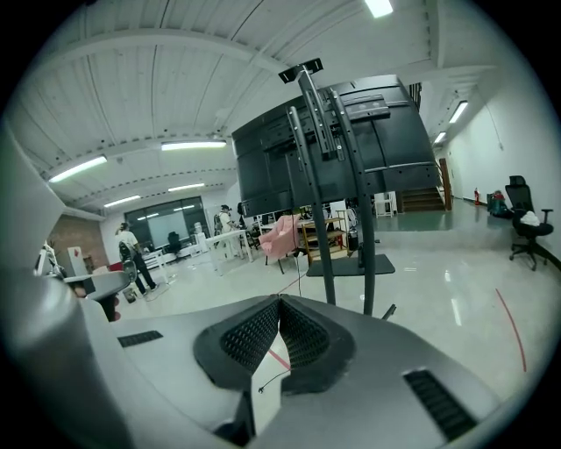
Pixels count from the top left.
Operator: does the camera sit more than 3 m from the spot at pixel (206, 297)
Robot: no
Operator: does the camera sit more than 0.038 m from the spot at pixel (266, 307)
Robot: yes
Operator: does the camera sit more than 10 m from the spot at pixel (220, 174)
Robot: no
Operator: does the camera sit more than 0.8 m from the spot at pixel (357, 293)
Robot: yes
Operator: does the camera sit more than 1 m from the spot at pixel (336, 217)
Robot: yes
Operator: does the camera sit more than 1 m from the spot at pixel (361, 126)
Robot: no
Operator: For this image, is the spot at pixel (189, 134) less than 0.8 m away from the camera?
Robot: no
